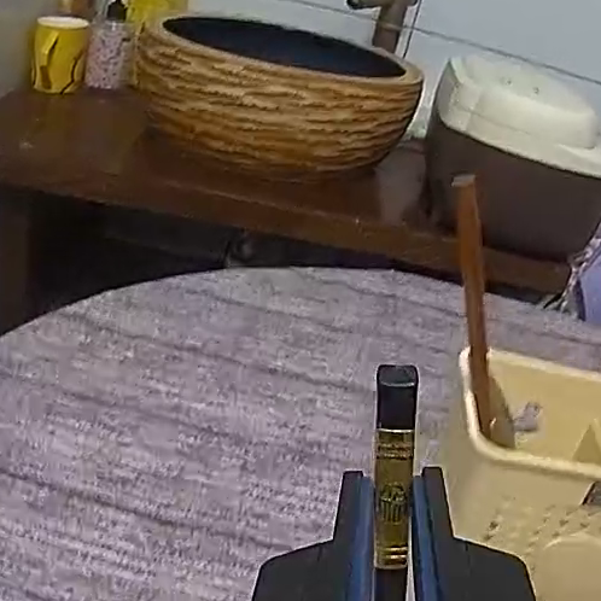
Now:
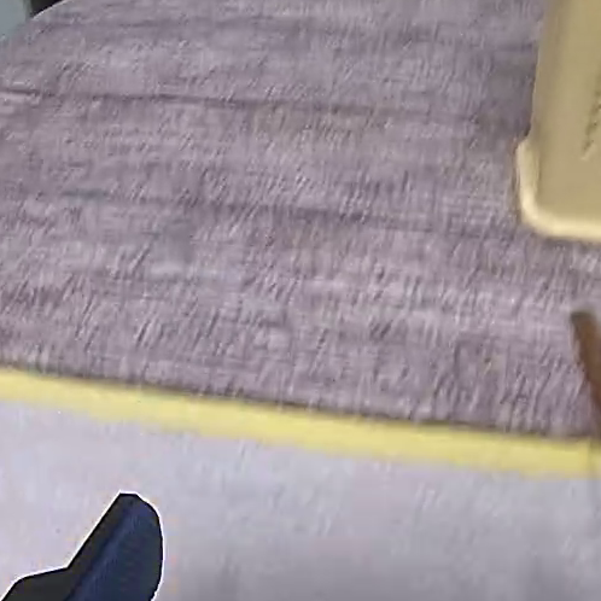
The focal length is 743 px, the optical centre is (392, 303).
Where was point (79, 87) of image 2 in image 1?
[27, 468]
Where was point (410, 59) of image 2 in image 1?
[303, 483]
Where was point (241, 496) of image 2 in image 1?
out of view
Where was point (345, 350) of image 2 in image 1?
out of view
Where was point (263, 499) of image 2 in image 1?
out of view
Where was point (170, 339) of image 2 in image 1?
out of view
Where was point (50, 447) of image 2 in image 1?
out of view
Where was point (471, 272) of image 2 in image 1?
out of view
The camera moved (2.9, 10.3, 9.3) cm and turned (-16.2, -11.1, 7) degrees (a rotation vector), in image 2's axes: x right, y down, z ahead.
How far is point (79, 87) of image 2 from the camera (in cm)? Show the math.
Match in image 1: (27, 468)
Lens distortion: too large to triangulate
Depth ≈ 32.4 cm
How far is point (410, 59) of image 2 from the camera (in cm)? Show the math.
Match in image 1: (303, 483)
Lens distortion: too large to triangulate
Depth ≈ 35.3 cm
